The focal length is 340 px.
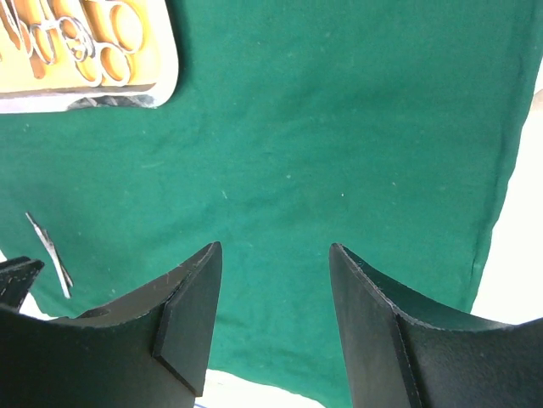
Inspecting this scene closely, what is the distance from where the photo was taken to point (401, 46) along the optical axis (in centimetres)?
16.7

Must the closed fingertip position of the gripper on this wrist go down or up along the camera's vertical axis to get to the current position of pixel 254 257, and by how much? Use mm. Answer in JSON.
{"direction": "down", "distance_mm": 24}

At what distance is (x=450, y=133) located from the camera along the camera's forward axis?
0.18 meters

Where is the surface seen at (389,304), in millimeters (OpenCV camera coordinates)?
(26, 22, 78)

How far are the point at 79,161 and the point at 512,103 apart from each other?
0.34 m

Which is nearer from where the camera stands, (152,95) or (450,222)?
(450,222)

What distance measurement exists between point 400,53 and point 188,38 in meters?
0.13

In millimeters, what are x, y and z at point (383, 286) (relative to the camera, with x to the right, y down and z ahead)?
(29, 21, 92)

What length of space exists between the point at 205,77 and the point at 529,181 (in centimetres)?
20.2

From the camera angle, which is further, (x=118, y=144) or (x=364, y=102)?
(x=118, y=144)

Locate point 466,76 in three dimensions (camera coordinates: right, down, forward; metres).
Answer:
(0.093, -0.065, 0.163)

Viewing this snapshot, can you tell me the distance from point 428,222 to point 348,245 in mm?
58

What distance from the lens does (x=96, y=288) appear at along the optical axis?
0.43 m

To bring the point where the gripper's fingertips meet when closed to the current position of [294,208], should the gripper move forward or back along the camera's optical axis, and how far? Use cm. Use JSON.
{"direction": "forward", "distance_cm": 9.7}

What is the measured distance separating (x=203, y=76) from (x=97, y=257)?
0.28 meters

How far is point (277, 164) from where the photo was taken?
0.23 meters

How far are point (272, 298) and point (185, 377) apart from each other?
224 mm

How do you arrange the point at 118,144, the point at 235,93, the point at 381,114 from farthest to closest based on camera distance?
1. the point at 118,144
2. the point at 235,93
3. the point at 381,114

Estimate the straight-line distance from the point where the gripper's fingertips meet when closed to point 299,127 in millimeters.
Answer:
95

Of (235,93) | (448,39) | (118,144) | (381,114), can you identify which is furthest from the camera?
(118,144)

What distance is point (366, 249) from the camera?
9.53 inches

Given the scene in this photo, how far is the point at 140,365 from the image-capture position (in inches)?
2.43

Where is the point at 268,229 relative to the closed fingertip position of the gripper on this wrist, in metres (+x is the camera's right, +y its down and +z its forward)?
(-0.006, -0.002, 0.117)

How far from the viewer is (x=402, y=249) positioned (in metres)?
0.23

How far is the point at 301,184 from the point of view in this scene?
0.766 feet

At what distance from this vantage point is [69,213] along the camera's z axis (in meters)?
0.36

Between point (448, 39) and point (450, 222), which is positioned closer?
point (448, 39)
